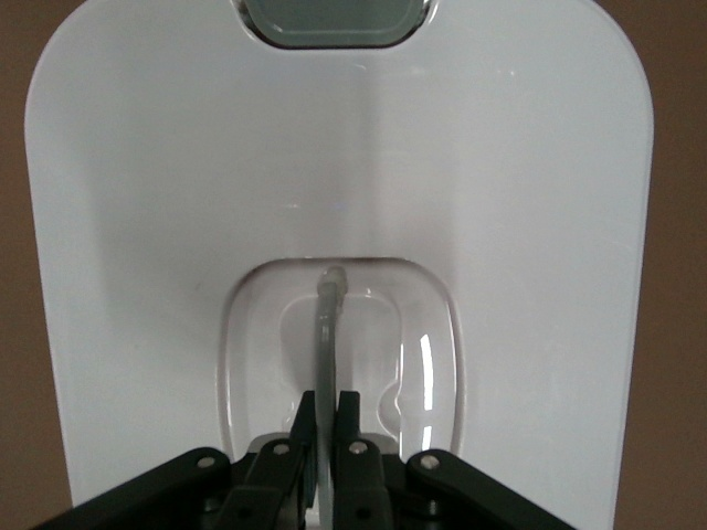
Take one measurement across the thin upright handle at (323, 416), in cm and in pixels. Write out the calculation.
Real size ≈ 8.2 cm
Edges: (318, 503), (333, 267)
Apparent size = √((333 − 318)² + (503 − 267)²) = 236 px
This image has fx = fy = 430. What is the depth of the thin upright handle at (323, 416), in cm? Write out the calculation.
Depth = focal length × real size / apparent size = 430 × 8.2 / 236 = 14.9 cm
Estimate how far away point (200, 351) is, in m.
0.17
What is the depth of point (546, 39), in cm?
16.0
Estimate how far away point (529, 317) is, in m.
0.17
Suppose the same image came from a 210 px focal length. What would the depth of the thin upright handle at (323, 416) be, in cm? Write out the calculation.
Depth = focal length × real size / apparent size = 210 × 8.2 / 236 = 7.3 cm
